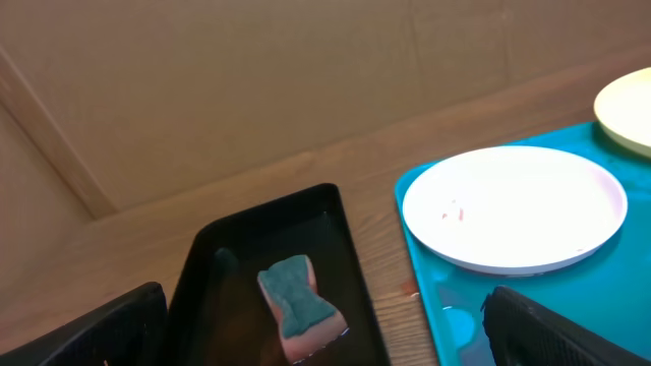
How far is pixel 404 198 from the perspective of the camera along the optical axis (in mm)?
360

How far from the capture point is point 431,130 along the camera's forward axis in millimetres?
535

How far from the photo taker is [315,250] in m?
0.372

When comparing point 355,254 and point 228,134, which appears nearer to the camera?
point 355,254

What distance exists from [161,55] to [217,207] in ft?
0.895

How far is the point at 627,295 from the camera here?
226 millimetres

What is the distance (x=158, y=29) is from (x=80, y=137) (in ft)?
0.864

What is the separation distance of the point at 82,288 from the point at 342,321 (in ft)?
1.399

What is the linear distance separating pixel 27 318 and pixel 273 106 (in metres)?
0.478

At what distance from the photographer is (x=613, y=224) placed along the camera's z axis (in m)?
0.254

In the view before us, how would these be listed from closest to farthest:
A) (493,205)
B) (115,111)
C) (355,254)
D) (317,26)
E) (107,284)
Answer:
(355,254), (493,205), (107,284), (317,26), (115,111)

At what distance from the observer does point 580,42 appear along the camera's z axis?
1.826 ft

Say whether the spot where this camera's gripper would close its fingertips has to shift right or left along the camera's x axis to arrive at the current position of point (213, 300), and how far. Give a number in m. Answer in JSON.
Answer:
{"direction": "left", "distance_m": 0.124}

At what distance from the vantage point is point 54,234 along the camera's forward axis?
0.629 m

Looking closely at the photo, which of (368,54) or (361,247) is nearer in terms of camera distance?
(361,247)

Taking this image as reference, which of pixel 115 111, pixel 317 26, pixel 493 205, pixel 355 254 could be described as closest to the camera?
pixel 355 254

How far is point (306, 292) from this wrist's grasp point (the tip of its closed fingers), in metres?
0.203

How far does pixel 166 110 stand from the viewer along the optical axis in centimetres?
59.5

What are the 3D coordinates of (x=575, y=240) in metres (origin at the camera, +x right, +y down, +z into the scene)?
(0.206, 0.047, 0.271)

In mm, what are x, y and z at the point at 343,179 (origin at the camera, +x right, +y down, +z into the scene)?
(24, -7, 494)

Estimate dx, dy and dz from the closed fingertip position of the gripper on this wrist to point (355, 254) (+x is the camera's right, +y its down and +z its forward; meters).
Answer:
(0.027, 0.032, 0.211)

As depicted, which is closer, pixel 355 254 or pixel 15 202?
pixel 355 254

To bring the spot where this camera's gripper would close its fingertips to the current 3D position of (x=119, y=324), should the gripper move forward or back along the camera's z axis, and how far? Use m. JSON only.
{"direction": "back", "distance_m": 0.022}

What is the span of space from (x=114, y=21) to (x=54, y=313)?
445 millimetres

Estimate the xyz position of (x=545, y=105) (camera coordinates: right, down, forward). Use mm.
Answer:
(322, -116, 483)

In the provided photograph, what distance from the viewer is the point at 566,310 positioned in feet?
0.756

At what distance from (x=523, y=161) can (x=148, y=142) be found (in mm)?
616
